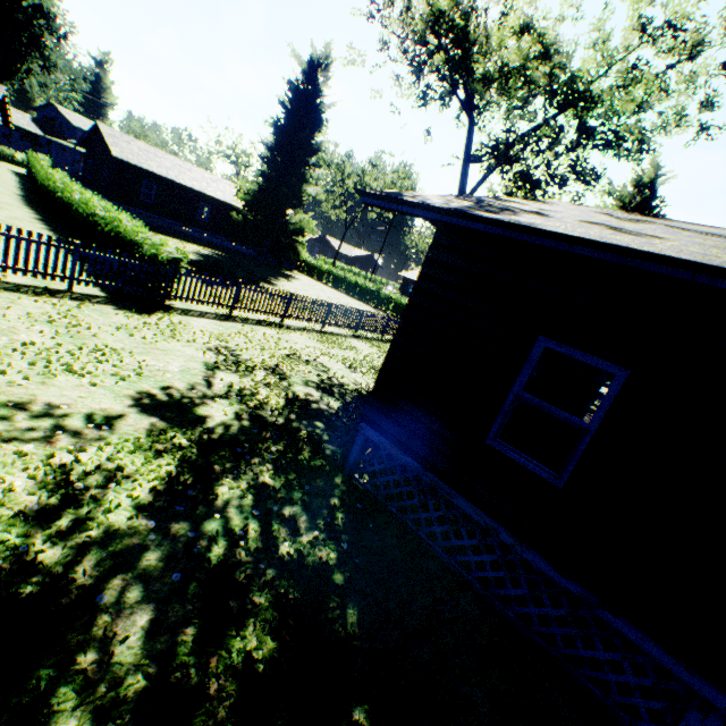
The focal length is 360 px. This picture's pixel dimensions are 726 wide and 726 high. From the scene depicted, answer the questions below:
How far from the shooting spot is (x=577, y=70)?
15891 mm

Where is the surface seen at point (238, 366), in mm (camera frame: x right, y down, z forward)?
(-3208, 103, 9375)

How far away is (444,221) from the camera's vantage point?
4.21 meters

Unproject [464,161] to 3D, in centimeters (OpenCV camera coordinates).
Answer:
(542, -1076, 1939)

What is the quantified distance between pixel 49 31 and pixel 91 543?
161 ft

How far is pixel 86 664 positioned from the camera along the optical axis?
2.83 m

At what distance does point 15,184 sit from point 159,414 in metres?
33.2

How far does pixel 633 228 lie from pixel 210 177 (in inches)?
1674

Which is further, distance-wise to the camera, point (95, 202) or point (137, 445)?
point (95, 202)

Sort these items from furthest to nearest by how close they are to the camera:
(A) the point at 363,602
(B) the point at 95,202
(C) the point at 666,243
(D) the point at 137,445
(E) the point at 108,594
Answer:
(B) the point at 95,202 > (D) the point at 137,445 > (A) the point at 363,602 > (C) the point at 666,243 > (E) the point at 108,594

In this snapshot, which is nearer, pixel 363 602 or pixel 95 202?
pixel 363 602

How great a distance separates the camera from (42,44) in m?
32.5

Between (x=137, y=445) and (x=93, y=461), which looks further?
(x=137, y=445)

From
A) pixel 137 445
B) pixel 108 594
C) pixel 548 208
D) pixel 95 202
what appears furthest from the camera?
pixel 95 202

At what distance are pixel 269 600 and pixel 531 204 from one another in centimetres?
740

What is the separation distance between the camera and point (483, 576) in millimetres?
5414

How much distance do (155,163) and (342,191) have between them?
3788 cm

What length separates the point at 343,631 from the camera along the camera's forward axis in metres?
3.84

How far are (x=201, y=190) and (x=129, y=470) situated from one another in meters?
35.8

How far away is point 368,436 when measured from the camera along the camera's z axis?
618 cm

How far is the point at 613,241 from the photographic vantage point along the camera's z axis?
3.21 m

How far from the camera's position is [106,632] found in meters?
3.01

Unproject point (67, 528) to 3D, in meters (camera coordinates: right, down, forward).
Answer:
(-3.05, 1.70, 3.75)
